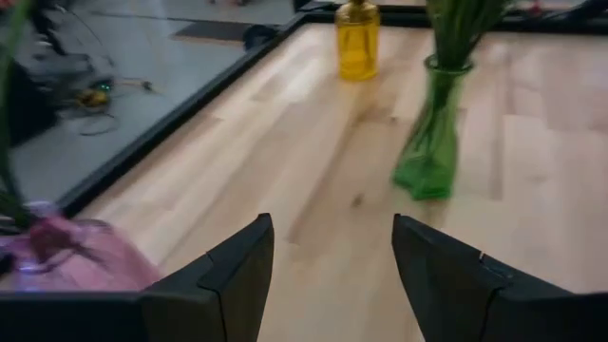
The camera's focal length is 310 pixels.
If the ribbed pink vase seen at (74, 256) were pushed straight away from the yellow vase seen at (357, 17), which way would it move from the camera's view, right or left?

left

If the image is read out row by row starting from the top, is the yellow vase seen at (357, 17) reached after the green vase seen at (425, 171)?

no

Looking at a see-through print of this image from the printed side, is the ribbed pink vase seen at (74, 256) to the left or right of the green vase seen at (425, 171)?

left

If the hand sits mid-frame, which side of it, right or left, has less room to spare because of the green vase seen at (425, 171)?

right

